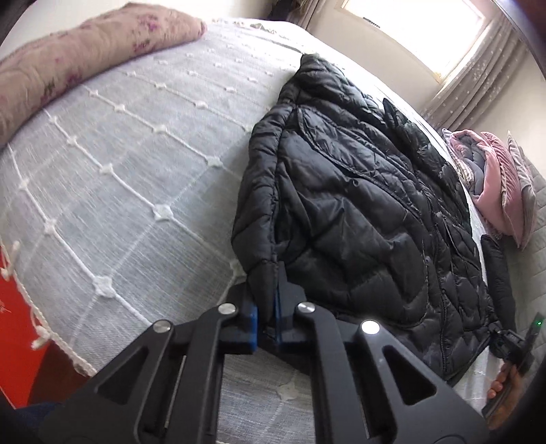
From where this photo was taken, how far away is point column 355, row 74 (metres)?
0.674 m.
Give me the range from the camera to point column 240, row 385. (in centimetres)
10.9 cm.
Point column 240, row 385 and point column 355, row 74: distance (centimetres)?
99.2 cm.
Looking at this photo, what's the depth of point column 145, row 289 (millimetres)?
118 mm.
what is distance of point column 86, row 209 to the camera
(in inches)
4.8 in.
